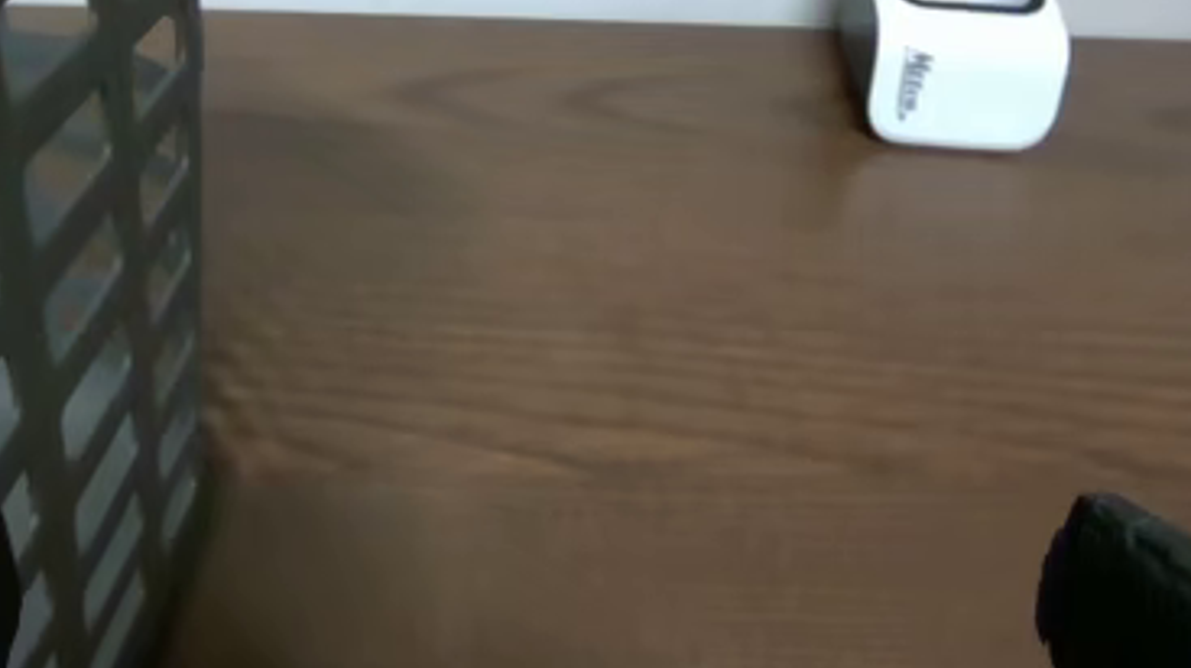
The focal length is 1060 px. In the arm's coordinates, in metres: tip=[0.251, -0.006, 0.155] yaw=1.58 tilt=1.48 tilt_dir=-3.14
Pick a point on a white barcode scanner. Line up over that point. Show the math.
White barcode scanner: at (949, 21)
Spot straight below the gripper: below the image
Gap right in the image ≈ 0.206 m
Gap up in the image ≈ 0.382 m
Image right, in the arm's axes = (cos(yaw), sin(yaw)) = (cos(1.58), sin(1.58)) = (-0.009, 1.000)
Image up, in the arm's axes = (-sin(yaw), cos(yaw)) = (-1.000, -0.009)
Move = gap right × image right + gap up × image up = 0.206 × (-0.009, 1.000) + 0.382 × (-1.000, -0.009) = (-0.384, 0.203) m
Goal = tip + move = (0.251, -0.006) + (-0.384, 0.203) = (-0.133, 0.197) m
Distance to move = √((-0.384)² + 0.203²) = 0.434 m
Lined up already (within 0.02 m)? 0.434 ≥ 0.02, so no
